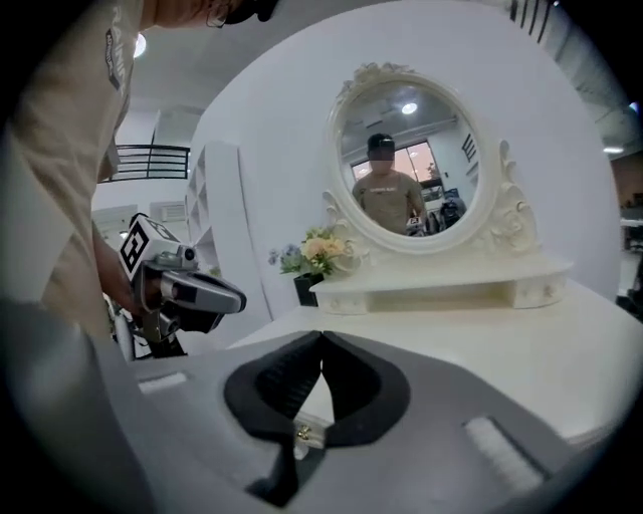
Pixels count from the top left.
does the shelf at [441, 282] sit further than 200 mm away from the lens
Return a boolean.
Answer:
True
Farther one, the spot at [347, 342] or the spot at [444, 289]?
Answer:
The spot at [444, 289].
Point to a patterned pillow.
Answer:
Not in view.
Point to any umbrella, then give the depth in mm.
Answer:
No umbrella visible.
